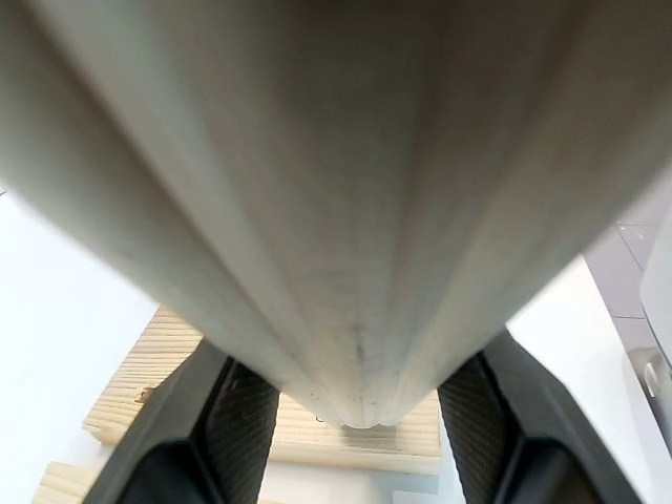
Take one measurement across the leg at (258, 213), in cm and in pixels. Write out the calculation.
Physical size ≈ 7.8 cm
Edge pixels: (42, 213), (623, 213)
Apparent size = 623 - 42 = 581 px
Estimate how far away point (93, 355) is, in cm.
28.2
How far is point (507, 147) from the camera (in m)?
0.035
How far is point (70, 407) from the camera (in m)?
0.248
